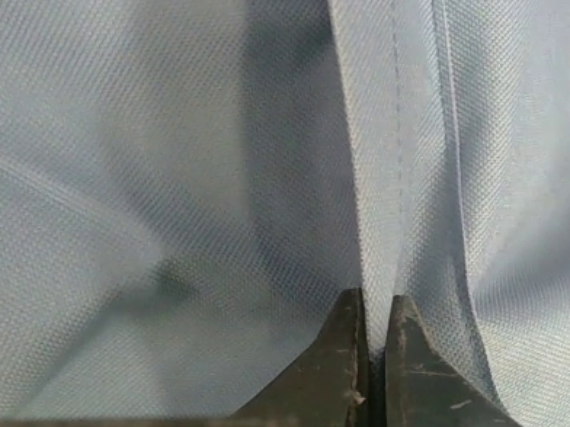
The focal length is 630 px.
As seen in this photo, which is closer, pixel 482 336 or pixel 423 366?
pixel 423 366

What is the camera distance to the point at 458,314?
14.5cm

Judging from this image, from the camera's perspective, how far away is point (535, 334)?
160mm

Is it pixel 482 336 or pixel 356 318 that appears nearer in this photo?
pixel 356 318

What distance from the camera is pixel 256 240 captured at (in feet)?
0.52

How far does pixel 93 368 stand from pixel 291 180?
0.212 ft

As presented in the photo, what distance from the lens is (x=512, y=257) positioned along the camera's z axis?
17.1 centimetres

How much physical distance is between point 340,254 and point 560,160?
3.67 inches

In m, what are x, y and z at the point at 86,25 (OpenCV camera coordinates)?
(-0.044, -0.043, 0.151)

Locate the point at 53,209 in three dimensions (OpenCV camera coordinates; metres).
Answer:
(-0.052, -0.001, 0.151)

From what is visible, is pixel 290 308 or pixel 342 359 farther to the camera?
pixel 290 308

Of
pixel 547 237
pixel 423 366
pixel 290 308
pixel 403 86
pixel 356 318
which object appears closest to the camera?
pixel 423 366

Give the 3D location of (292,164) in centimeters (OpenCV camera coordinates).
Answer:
(0.3, -1.2, 16.1)

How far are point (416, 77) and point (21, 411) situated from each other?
0.12m

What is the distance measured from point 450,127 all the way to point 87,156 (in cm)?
8.7

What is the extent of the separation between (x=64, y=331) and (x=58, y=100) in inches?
2.08

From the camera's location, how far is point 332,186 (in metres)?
0.16

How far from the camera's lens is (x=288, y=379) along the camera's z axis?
9.7 cm

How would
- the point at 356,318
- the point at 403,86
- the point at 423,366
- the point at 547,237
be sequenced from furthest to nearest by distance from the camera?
the point at 547,237 > the point at 403,86 > the point at 356,318 > the point at 423,366

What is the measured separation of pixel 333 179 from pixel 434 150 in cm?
2.6

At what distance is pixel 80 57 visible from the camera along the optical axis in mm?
153

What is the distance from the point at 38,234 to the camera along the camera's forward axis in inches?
5.84

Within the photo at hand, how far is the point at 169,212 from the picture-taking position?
0.16 metres
